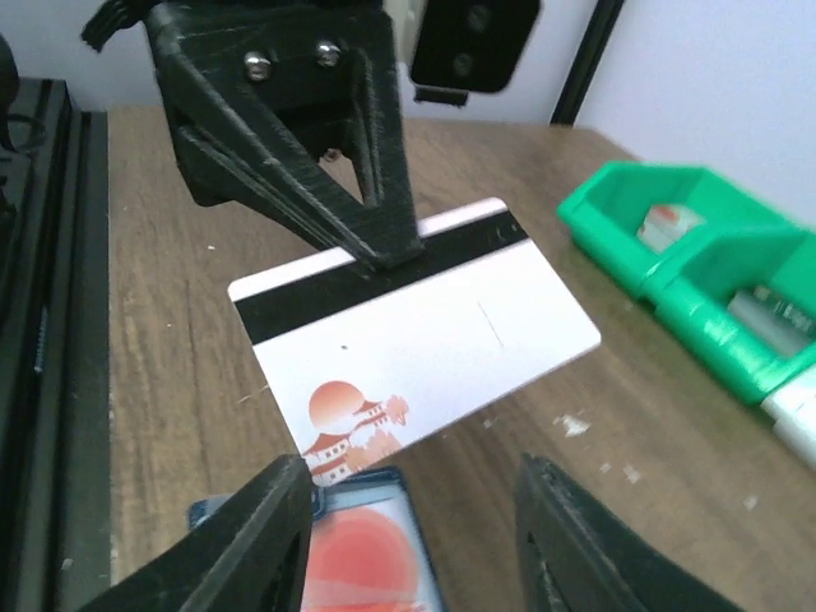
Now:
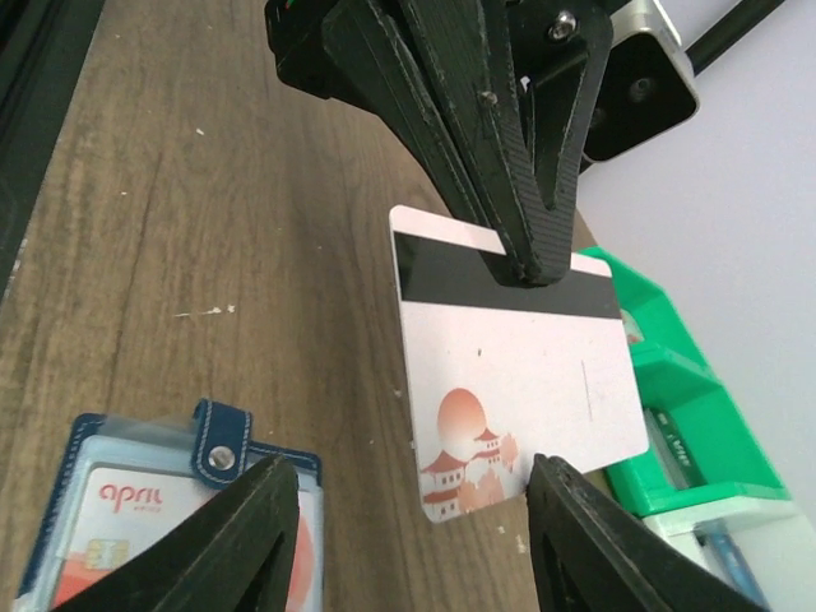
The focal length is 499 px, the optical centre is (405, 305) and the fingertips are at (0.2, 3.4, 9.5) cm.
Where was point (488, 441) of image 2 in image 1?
[370, 409]
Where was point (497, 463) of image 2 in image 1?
[386, 423]
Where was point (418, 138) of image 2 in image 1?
[265, 209]
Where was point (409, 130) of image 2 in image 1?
[259, 206]
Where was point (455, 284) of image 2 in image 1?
[305, 308]
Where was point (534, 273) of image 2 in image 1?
[381, 261]
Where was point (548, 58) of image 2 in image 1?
[346, 78]
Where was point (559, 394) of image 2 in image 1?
[452, 342]
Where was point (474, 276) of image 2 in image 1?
[325, 292]
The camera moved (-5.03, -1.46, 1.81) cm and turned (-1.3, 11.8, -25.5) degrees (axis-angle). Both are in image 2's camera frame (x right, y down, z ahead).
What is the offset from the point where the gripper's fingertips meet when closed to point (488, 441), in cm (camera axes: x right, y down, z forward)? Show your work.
Match in image 1: (370, 409)
Lens distortion: small
With the camera's turn undone = (370, 409) rotated by (1.3, -11.8, 25.5) degrees = (226, 353)
Shift in x = 226 - 488 = -262 px
Pixels from centre = 226 - 405 = -179 px
Depth = (focal length * move right - pixels from centre * move ahead) / shift = (499 * (-5.03) - (-179) * 1.81) / (-262) = (-2509.97 - (-323.99)) / (-262) = -2185.98 / (-262) = 8.3 cm
Right of the camera = (x - centre x) * depth / focal length = (488 - 405) * 8.3 / 499 = 1.4 cm
Down from the camera = (y - centre y) * depth / focal length = (441 - 305) * 8.3 / 499 = 2.3 cm
From the fingertips = (right, down, depth) - fingertips = (1.4, 2.3, 8.3) - (0.2, 3.4, 9.5) = (1.2, -1.1, -1.2) cm
If I closed now, would that point be between the fingertips? maybe
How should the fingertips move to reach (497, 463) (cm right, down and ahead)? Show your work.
Match in image 1: (386, 423)
Lens distortion: small
With the camera's turn undone = (386, 423) rotated by (1.3, -11.8, 25.5) degrees = (236, 372)
Shift in x = 236 - 497 = -261 px
Pixels from centre = 236 - 405 = -169 px
Depth = (focal length * move right - pixels from centre * move ahead) / shift = (499 * (-5.03) - (-169) * 1.81) / (-261) = (-2509.97 - (-305.89)) / (-261) = -2204.08 / (-261) = 8.4 cm
Right of the camera = (x - centre x) * depth / focal length = (497 - 405) * 8.4 / 499 = 1.5 cm
Down from the camera = (y - centre y) * depth / focal length = (463 - 305) * 8.4 / 499 = 2.7 cm
From the fingertips = (right, down, depth) - fingertips = (1.5, 2.7, 8.4) - (0.2, 3.4, 9.5) = (1.3, -0.7, -1.1) cm
If I closed now, would that point be between the fingertips? maybe
